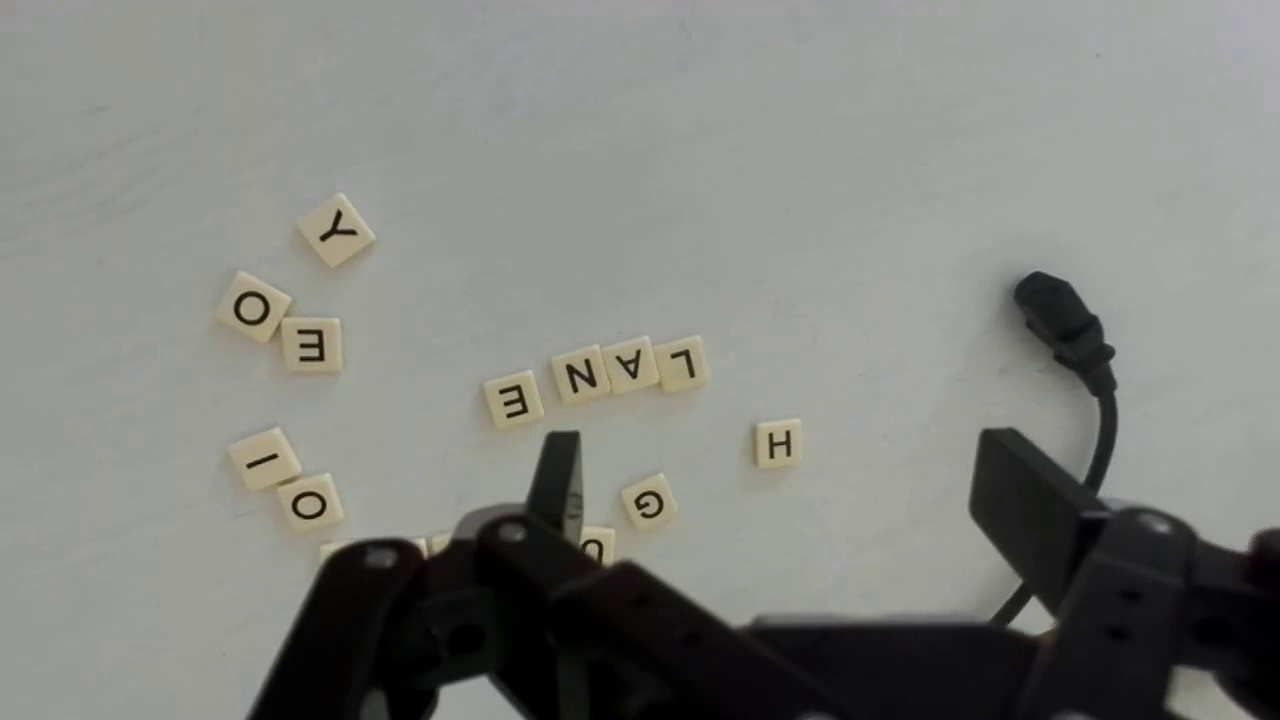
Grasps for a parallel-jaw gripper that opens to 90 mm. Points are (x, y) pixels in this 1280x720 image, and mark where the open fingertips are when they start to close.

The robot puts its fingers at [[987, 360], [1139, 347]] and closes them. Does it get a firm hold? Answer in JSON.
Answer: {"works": true}

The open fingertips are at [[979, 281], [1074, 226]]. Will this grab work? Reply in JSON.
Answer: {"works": false, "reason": "slips"}

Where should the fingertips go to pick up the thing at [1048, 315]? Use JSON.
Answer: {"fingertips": [[1037, 392], [1114, 341]]}

